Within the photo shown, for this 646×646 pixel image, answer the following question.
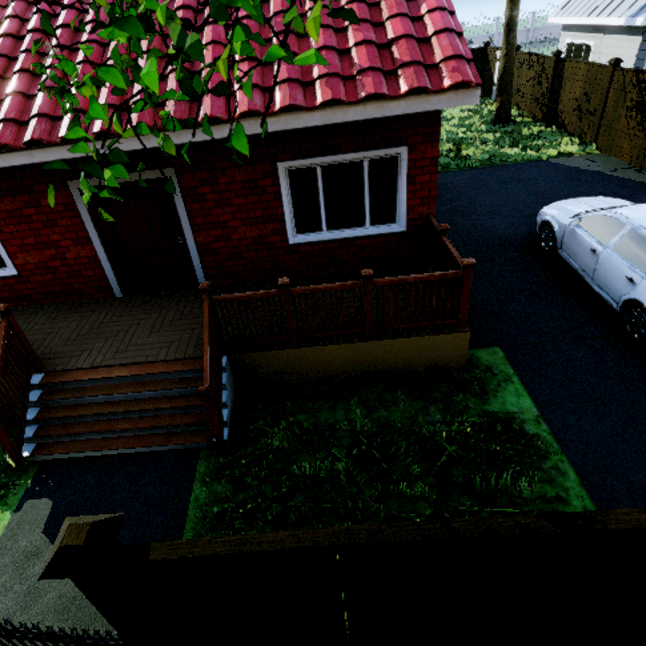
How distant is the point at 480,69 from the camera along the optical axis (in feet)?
70.0

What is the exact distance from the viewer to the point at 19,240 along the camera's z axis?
7.02 metres

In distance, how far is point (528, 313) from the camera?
24.8 ft

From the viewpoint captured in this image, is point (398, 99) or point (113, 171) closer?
point (113, 171)

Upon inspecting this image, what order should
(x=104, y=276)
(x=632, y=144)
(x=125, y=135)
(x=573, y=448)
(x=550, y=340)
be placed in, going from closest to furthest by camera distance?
(x=125, y=135) < (x=573, y=448) < (x=550, y=340) < (x=104, y=276) < (x=632, y=144)

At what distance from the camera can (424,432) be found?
221 inches

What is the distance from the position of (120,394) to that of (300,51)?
220 inches

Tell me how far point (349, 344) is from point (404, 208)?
8.42ft

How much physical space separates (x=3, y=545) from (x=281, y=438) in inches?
139

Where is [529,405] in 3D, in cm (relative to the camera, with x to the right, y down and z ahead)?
(276, 110, 604)

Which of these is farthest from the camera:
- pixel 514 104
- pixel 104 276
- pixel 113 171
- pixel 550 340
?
pixel 514 104

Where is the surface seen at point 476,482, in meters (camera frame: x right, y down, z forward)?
(1.77, 1.85, 5.22)

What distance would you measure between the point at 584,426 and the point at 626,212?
148 inches

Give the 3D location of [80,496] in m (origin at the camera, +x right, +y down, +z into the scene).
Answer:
(-3.13, 2.21, 5.40)

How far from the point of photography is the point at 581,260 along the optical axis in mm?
7832

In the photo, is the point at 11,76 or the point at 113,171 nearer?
the point at 113,171

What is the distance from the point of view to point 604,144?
1359 centimetres

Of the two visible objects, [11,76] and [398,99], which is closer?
[398,99]

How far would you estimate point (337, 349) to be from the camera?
20.5 ft

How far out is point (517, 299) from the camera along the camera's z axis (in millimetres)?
7926

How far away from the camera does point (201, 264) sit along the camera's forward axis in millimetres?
7516

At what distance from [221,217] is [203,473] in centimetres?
401

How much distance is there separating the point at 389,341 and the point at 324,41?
4.34 m
